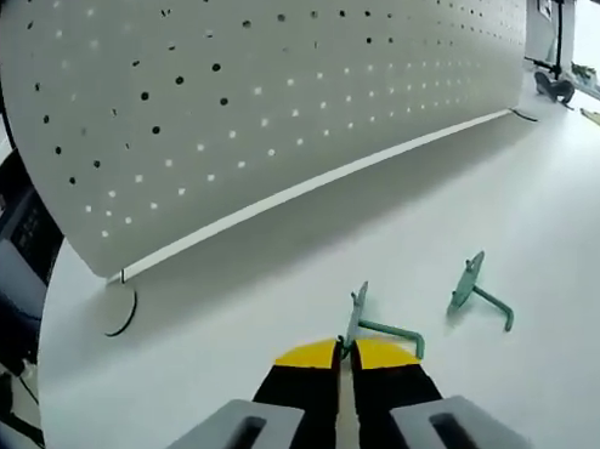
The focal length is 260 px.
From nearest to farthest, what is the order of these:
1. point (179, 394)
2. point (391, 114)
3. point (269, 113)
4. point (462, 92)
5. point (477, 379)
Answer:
point (477, 379), point (179, 394), point (269, 113), point (391, 114), point (462, 92)

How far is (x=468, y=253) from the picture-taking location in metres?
0.150

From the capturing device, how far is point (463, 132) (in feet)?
0.940

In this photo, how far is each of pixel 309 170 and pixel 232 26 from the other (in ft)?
0.460

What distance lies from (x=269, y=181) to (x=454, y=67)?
0.856 feet

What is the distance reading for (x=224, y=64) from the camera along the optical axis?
144mm

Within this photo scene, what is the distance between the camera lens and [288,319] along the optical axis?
0.477ft

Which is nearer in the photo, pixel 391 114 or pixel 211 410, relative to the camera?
pixel 211 410

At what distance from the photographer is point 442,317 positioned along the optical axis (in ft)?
0.405

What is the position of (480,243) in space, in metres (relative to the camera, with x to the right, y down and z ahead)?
(0.130, 0.015, 0.153)

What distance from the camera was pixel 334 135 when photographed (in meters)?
0.217

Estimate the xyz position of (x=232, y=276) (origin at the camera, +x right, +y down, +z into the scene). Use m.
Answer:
(-0.049, 0.037, 0.178)

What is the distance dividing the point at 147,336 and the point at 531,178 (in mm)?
388

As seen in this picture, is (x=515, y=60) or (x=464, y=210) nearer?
(x=464, y=210)

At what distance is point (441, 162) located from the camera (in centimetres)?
23.9

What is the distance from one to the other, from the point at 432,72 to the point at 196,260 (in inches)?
11.89

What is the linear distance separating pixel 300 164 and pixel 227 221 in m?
0.082

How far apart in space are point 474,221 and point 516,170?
12.6cm

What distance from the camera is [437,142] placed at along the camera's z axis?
0.271 m

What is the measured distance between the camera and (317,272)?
0.167 metres

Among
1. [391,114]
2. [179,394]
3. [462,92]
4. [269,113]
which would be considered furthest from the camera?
[462,92]

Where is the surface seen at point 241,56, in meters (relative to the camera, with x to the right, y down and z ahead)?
(-0.045, -0.113, 0.145)

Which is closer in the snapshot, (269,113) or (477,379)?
(477,379)
